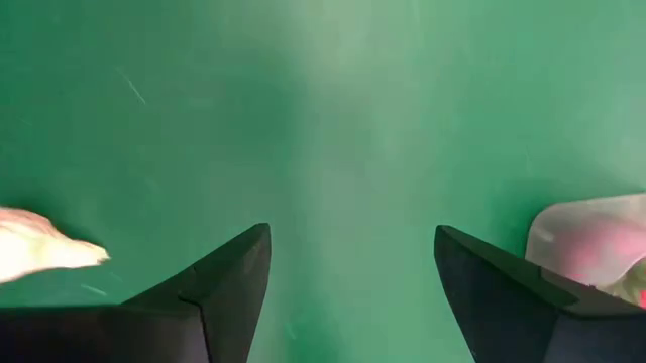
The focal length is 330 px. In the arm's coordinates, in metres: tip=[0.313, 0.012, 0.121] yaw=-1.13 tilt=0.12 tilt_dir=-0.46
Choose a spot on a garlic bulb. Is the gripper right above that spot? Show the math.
Garlic bulb: at (36, 248)
Spot straight below the gripper: (322, 159)
Gap right in the picture: about -0.177 m
Gap up in the picture: about -0.045 m
Picture right, in the arm's axes = (cos(yaw), sin(yaw)) = (cos(-1.13), sin(-1.13)) = (0.427, -0.904)
Picture up, in the arm's axes = (-sin(yaw), cos(yaw)) = (0.904, 0.427)
Move = gap right * picture right + gap up * picture up = -0.177 * (0.427, -0.904) + (-0.045) * (0.904, 0.427) = (-0.116, 0.141) m
Target = tip + move = (0.313, 0.012) + (-0.116, 0.141) = (0.197, 0.153) m
Distance to move = sqrt((-0.116)^2 + 0.141^2) = 0.183 m
Lined up (within 0.02 m)? 0.183 >= 0.02, so no
